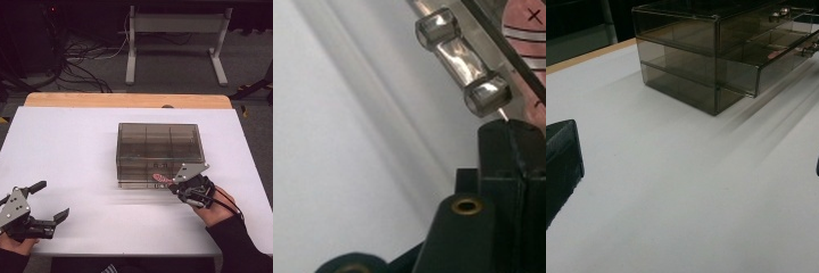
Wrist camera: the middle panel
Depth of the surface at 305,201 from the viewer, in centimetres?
14.2 cm
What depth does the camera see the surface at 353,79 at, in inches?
6.3 in
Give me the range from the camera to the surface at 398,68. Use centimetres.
16.0 cm
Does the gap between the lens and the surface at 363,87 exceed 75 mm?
Yep
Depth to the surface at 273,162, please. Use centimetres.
14.8 cm
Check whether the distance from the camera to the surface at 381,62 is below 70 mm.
Nope
